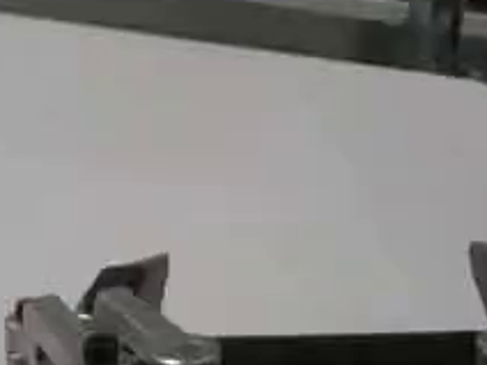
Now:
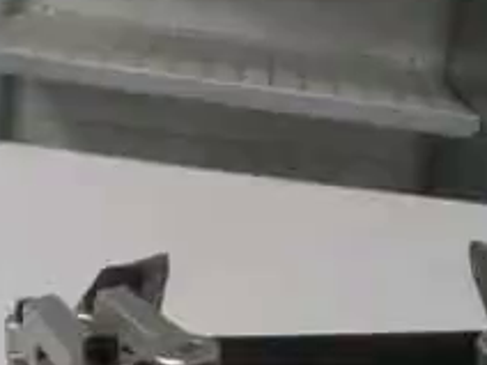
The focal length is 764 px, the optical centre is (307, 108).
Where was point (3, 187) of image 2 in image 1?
out of view
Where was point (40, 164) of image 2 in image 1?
out of view
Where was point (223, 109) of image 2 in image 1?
out of view
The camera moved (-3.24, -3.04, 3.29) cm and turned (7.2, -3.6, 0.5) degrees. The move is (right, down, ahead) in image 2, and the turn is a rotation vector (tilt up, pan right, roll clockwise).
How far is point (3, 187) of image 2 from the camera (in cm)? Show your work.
Same point in image 1: out of view, so can't triangulate
Depth: about 57.4 cm
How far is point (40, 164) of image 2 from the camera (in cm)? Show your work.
Same point in image 1: out of view, so can't triangulate
Depth: about 63.1 cm
